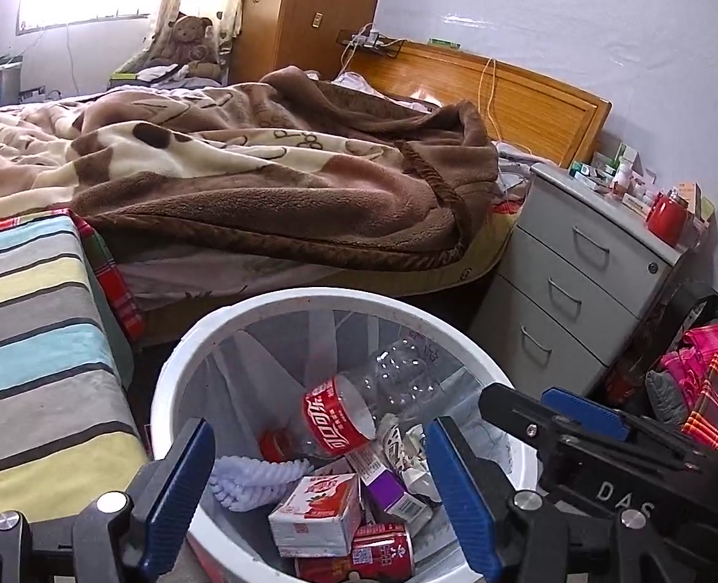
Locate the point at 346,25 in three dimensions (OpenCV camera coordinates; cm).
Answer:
(-3.1, -144.9, 176.2)

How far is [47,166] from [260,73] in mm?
1605

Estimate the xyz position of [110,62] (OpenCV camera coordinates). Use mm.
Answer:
(-1511, -1503, 1786)

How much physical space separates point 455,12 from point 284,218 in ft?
5.035

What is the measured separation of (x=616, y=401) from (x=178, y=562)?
1.076 metres

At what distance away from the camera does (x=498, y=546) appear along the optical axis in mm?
64

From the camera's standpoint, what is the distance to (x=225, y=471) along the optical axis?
218 millimetres

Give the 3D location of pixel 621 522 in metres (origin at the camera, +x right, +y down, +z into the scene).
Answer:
(0.061, 0.050, 0.062)

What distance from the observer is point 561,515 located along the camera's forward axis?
6.7 cm

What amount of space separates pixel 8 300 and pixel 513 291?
0.972 m

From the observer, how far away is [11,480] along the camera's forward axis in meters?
0.124

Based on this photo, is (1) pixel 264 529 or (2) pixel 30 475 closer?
(2) pixel 30 475

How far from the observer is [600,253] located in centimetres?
72.1

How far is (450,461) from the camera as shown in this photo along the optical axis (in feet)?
0.310

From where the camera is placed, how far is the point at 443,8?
1.433 meters

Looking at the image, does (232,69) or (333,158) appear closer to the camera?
(333,158)

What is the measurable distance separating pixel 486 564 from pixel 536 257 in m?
0.899

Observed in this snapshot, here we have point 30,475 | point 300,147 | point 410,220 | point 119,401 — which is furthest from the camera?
point 300,147

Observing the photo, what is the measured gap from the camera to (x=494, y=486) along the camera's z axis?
0.081 meters

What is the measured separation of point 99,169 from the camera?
523 millimetres

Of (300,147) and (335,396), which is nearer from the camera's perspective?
(335,396)

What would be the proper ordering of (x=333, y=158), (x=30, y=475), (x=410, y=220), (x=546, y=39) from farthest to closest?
(x=546, y=39) → (x=333, y=158) → (x=410, y=220) → (x=30, y=475)

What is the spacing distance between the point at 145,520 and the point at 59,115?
1.248 metres
